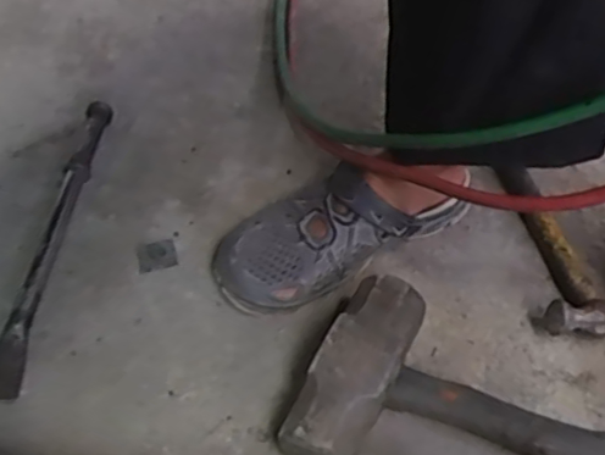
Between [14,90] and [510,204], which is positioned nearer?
[510,204]

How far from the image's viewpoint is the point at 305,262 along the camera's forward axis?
0.603m

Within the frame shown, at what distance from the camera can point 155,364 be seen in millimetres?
582

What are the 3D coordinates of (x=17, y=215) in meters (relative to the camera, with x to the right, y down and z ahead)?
(-0.290, -0.012, 0.703)

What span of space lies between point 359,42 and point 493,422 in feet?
1.729

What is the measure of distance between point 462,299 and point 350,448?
199mm

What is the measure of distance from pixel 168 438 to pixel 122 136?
0.362m

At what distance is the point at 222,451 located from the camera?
536mm

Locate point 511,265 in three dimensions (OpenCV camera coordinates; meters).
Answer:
(0.196, 0.035, 0.642)

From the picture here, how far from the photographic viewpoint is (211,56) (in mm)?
850

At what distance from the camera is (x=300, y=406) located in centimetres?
49.9

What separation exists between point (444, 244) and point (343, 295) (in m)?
0.116

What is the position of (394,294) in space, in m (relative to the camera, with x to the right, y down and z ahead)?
(0.074, 0.054, 0.554)

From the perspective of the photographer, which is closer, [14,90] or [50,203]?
[50,203]

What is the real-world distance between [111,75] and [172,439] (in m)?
0.490

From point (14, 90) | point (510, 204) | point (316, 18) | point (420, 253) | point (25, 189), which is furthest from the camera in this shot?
point (316, 18)

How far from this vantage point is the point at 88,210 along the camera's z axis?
69.6cm

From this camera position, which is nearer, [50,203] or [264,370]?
[264,370]

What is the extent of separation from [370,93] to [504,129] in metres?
0.317

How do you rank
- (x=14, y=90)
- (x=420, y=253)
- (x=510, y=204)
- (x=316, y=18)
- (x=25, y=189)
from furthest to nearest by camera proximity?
(x=316, y=18) → (x=14, y=90) → (x=25, y=189) → (x=420, y=253) → (x=510, y=204)

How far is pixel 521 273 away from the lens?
635mm

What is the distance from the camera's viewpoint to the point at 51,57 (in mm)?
846

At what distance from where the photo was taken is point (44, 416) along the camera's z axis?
0.550 m
